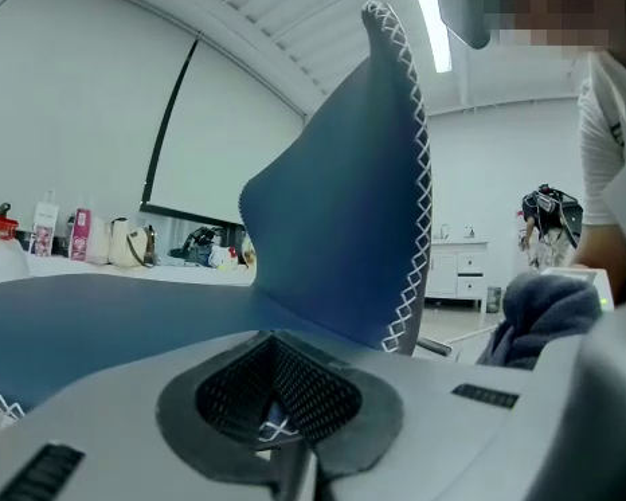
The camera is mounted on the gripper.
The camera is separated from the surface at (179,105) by 1.18 metres.
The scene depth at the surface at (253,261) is 1.80 metres.
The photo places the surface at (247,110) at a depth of 1.80 metres.
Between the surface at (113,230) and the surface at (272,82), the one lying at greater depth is the surface at (272,82).
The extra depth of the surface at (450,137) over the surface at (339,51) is 0.79 metres.
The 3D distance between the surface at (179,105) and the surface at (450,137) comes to 3.57 metres.
